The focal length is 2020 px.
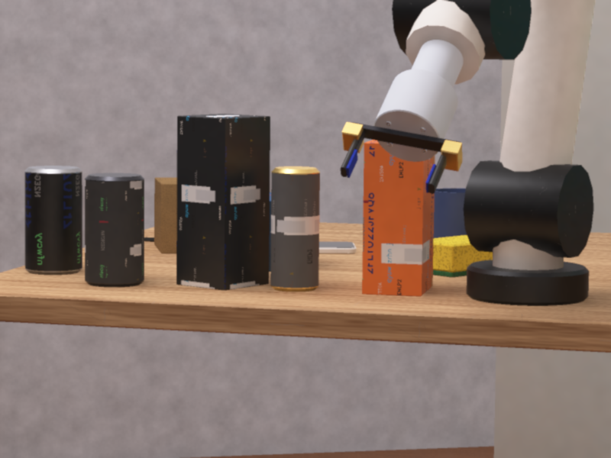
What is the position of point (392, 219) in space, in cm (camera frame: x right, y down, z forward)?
(9.3, -1.0, 217.2)

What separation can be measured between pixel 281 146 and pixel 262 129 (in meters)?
2.817

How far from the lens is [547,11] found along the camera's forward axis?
85.08 inches

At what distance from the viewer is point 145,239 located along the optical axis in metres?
2.681

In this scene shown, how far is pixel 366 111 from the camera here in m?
5.088

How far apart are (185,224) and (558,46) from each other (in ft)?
1.481

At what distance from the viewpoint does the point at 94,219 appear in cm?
221.5

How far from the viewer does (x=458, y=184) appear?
516.0cm

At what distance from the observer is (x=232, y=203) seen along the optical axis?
2.204m

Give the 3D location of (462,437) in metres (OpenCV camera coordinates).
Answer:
(0.407, 0.541, 5.233)

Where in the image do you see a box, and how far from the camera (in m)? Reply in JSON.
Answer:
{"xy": [396, 224], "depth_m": 2.171}

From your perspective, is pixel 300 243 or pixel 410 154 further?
pixel 300 243

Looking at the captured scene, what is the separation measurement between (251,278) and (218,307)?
146 millimetres

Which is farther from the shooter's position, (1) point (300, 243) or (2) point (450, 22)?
(1) point (300, 243)

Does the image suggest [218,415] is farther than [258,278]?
Yes

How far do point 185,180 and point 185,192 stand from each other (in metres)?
0.014

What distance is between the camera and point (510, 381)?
11.440 feet

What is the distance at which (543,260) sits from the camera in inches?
83.93
